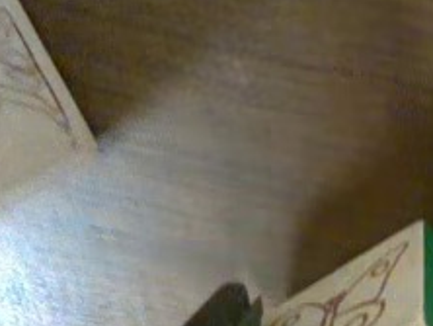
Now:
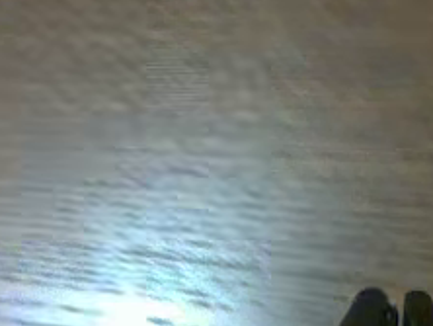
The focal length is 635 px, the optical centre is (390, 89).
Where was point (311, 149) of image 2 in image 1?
out of view
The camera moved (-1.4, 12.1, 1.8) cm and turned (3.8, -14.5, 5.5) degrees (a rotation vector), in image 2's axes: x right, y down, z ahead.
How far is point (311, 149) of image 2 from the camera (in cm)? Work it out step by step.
In image 1: out of view, so can't triangulate
Estimated depth ≈ 11.5 cm
